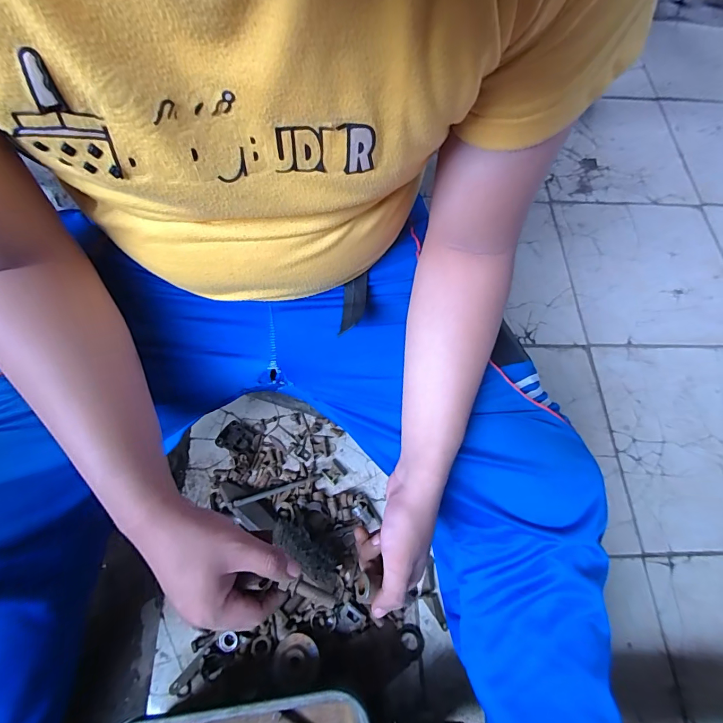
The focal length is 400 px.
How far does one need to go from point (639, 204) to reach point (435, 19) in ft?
3.506

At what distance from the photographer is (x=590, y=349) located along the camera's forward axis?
837 millimetres

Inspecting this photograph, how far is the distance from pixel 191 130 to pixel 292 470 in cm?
57.9

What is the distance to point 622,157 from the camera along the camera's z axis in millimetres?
1051

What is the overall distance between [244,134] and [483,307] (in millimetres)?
254

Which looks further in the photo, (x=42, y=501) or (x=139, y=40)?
(x=42, y=501)

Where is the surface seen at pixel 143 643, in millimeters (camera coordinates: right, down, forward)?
(-319, 413, 582)

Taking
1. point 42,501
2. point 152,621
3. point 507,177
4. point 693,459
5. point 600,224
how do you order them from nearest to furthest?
point 507,177, point 42,501, point 152,621, point 693,459, point 600,224

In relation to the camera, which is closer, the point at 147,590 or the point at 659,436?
the point at 147,590

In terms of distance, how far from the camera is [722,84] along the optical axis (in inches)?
47.06

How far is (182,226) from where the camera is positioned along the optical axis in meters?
0.321

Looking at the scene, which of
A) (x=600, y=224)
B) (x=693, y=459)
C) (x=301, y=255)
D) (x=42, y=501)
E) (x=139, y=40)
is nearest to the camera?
(x=139, y=40)

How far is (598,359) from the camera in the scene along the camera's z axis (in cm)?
83.4

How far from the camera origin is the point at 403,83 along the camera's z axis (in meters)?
0.216

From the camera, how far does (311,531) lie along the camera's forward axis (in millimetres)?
647

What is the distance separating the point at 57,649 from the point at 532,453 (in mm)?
590

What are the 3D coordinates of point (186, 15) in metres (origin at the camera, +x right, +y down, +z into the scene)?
(-0.078, -0.155, 0.178)

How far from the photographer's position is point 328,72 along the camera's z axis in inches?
8.15

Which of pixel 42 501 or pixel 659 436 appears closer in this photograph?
pixel 42 501

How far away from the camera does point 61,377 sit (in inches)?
12.43

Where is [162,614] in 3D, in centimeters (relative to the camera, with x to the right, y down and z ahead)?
(-30.1, 38.2, 60.1)

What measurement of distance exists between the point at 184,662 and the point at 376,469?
0.401 m

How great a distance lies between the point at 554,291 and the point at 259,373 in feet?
2.350
